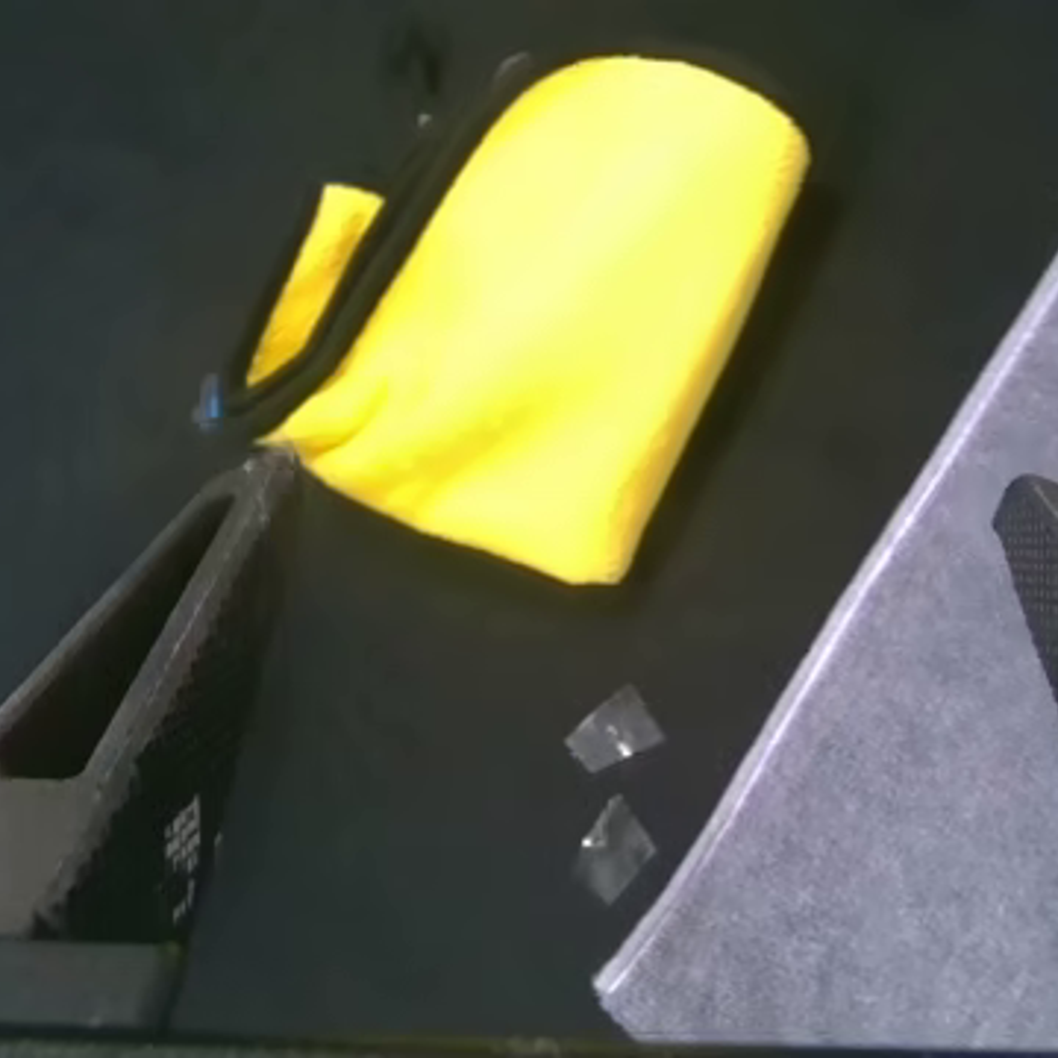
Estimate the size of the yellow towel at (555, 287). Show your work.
Physical size ≈ 15.7 cm
Endpoints: (433, 534), (668, 63)
Size in pixels = √((668 − 433)² + (534 − 63)²) = 526 px
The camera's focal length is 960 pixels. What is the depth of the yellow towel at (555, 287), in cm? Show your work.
Depth = focal length × physical size / size in pixels = 960 × 15.7 / 526 = 28.7 cm
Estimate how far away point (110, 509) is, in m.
0.38
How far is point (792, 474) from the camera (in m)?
0.30
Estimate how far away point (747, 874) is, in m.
0.28
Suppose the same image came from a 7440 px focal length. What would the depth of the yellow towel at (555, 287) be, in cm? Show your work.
Depth = focal length × physical size / size in pixels = 7440 × 15.7 / 526 = 222.1 cm
